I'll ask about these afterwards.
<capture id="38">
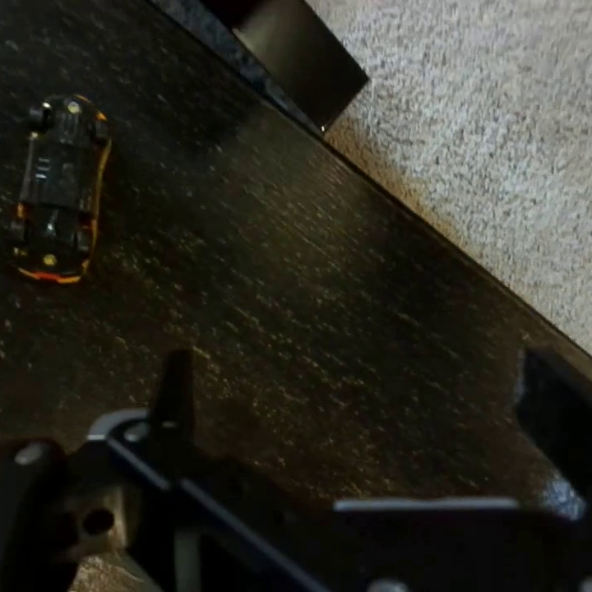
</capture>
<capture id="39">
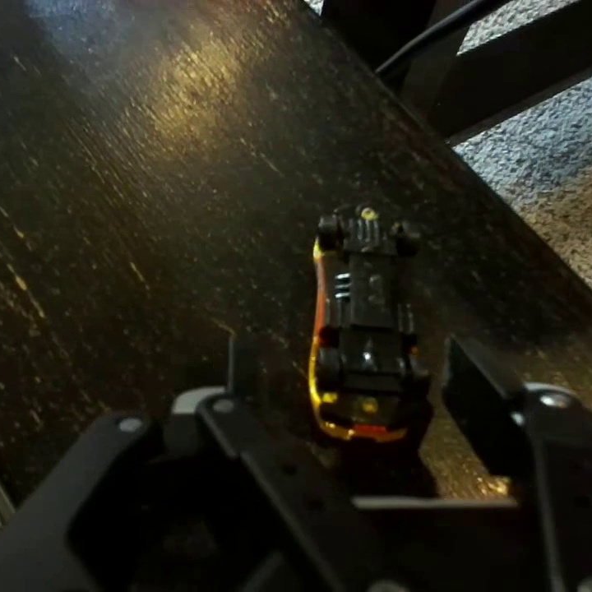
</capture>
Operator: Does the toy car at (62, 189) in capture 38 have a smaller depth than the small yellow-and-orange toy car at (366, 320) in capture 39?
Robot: No.
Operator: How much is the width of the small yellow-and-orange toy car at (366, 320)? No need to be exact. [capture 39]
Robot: 3 cm.
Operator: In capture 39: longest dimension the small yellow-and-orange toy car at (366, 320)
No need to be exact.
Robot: 7 cm.
